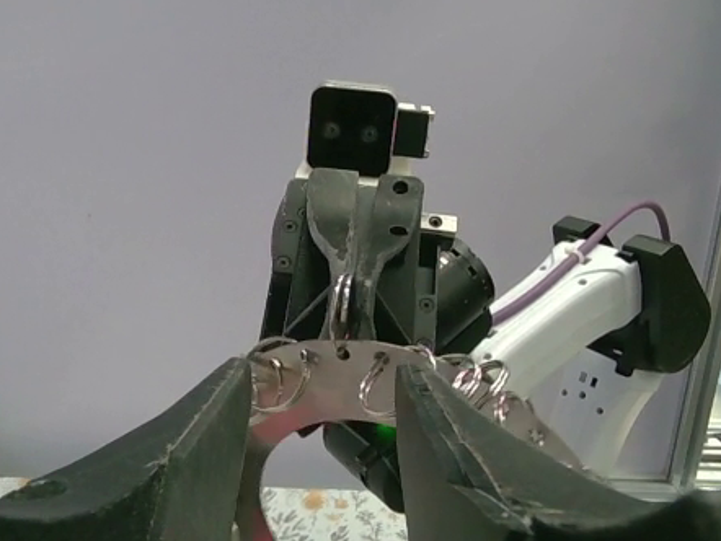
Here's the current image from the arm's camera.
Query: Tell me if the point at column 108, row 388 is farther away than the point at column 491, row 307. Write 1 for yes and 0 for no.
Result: 1
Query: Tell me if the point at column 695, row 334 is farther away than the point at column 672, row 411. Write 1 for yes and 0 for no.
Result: 0
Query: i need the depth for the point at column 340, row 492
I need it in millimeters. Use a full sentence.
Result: Measured from the camera, the point at column 340, row 492 is 851 mm away.
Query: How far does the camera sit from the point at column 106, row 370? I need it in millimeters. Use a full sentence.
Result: As far as I can tell, the point at column 106, row 370 is 876 mm from the camera.
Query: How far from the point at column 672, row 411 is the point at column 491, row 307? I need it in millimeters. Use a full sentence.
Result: The distance separating the point at column 491, row 307 and the point at column 672, row 411 is roughly 534 mm.
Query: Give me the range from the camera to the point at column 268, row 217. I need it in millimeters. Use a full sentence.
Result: Relative to the camera, the point at column 268, row 217 sits at a depth of 787 mm.
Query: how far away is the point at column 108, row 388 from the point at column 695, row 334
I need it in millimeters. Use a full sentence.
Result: In the real scene, the point at column 695, row 334 and the point at column 108, row 388 are separated by 743 mm, point to point.
